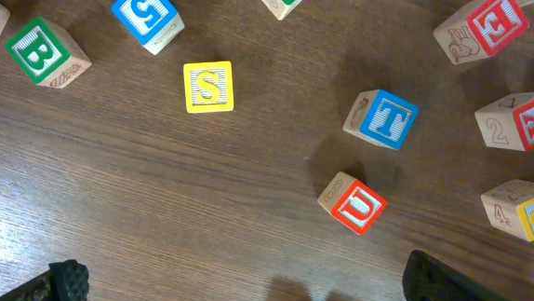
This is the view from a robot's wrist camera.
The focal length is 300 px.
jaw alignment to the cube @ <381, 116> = 3.7 inches to the right / 0.6 inches up
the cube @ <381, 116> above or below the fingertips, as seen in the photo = above
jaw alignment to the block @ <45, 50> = 4.7 inches to the left / 2.2 inches up
